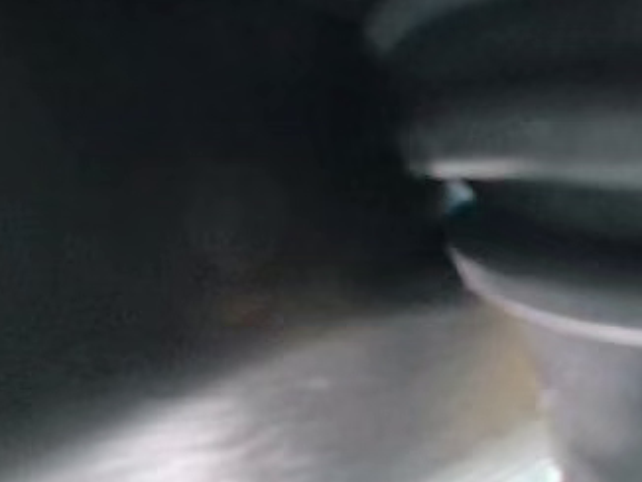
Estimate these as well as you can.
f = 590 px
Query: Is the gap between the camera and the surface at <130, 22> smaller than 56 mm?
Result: no
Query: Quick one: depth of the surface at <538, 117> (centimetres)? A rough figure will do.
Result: 6
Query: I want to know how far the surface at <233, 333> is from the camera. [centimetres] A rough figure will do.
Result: 7
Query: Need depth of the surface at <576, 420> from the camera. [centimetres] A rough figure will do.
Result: 7
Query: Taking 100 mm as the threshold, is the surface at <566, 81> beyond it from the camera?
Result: no
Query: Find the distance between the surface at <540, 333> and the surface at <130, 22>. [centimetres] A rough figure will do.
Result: 6
